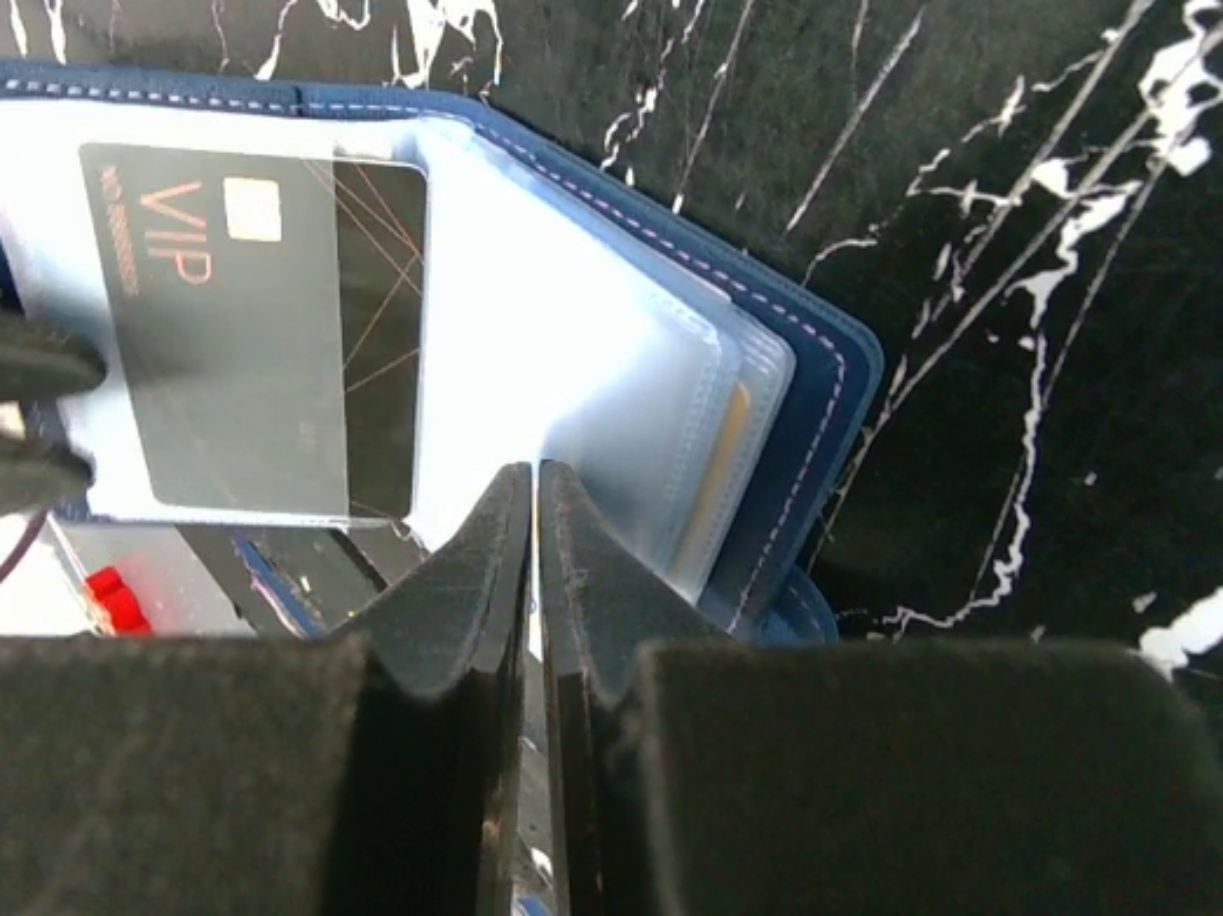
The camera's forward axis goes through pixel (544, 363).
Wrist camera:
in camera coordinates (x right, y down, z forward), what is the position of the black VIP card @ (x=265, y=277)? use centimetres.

-4.8, -1.5, 15.7

